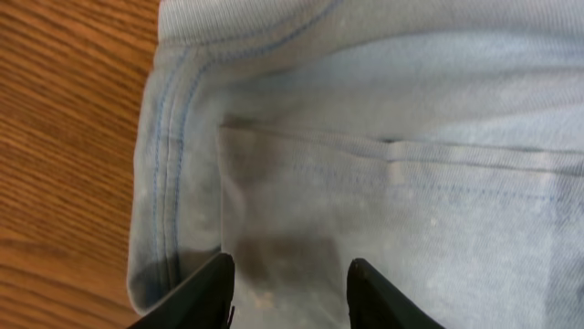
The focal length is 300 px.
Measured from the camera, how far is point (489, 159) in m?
0.109

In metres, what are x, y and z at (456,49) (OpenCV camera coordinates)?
(0.056, -0.040, 0.101)

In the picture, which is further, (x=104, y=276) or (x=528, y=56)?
(x=104, y=276)

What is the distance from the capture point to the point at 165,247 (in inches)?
4.62

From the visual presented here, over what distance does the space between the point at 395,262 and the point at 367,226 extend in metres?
0.020

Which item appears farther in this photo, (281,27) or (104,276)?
(104,276)

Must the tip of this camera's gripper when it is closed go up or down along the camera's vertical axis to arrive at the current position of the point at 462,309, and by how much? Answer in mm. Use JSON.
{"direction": "down", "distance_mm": 25}

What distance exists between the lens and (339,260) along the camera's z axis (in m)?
0.116

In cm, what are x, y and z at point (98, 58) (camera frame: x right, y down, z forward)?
(-7.4, -4.1, 11.1)

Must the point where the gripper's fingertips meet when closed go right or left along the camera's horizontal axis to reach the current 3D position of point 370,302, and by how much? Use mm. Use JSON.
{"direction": "right", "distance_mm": 20}

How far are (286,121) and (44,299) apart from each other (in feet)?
0.445

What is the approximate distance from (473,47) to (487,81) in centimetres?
1.3

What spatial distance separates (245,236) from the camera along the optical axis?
4.58 inches

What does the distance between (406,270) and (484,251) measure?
3.1 centimetres

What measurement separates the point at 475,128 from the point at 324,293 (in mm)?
85

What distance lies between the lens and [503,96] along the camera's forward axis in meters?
0.104

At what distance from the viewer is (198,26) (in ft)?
0.339

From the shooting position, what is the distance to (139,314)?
131 mm

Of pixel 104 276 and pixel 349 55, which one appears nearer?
pixel 349 55

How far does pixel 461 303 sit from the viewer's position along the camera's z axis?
120 millimetres

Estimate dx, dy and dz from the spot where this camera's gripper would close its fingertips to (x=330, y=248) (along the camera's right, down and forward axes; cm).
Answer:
(1.6, -0.1, 2.0)

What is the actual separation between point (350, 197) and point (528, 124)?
0.069 meters

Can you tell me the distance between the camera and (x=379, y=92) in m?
0.105

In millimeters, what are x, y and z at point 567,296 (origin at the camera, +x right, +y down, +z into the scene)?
(109, 52, 117)

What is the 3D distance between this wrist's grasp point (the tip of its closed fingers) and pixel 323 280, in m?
0.029
